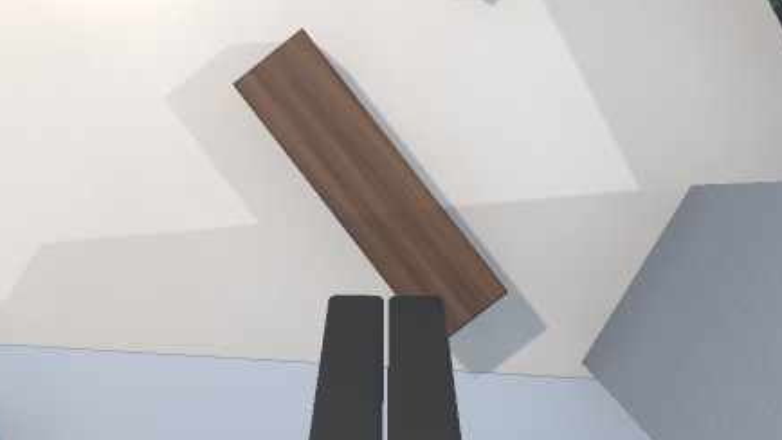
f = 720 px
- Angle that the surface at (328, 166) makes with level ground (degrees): 0 deg
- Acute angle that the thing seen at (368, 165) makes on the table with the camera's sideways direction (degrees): 52 deg
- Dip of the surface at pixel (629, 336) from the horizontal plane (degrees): 90 deg
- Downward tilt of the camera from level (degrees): 86 deg
